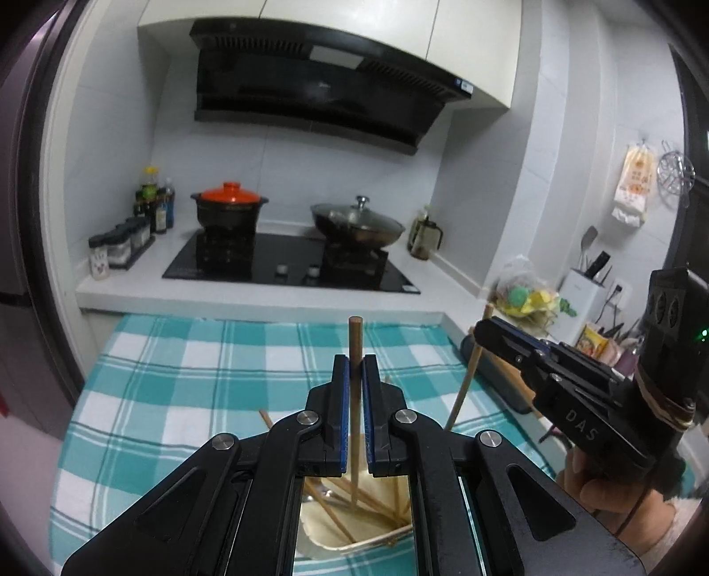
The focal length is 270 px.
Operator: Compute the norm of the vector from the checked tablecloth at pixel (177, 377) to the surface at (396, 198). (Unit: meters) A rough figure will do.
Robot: 1.08
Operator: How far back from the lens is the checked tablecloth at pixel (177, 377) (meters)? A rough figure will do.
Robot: 0.41
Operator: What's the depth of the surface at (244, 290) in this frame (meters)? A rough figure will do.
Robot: 0.63
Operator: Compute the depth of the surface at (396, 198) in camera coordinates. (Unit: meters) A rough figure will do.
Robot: 1.17
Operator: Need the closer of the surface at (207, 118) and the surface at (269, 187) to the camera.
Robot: surface at (207, 118)
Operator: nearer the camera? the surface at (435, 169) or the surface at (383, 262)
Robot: surface at (383, 262)
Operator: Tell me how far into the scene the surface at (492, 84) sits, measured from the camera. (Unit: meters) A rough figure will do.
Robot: 0.64
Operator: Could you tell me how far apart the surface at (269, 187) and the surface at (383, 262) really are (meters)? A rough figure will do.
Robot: 0.55
